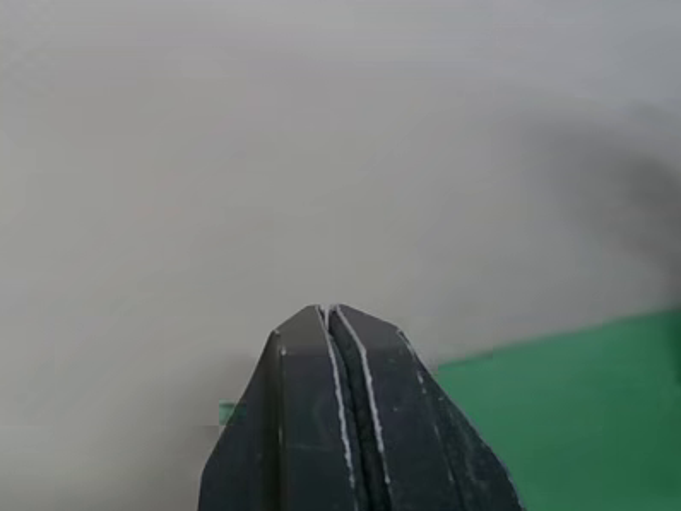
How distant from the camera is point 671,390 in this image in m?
0.130

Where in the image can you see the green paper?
(616, 462)

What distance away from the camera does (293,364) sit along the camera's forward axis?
0.071m

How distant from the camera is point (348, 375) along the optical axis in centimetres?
7.3

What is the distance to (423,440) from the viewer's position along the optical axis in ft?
0.214

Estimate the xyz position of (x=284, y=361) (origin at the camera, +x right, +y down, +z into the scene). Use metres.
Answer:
(-0.006, 0.011, 0.071)

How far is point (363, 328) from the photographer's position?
0.081 meters

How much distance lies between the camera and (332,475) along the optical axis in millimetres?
60

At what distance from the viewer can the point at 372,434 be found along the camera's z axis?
64 mm

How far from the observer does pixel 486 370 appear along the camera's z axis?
0.406ft
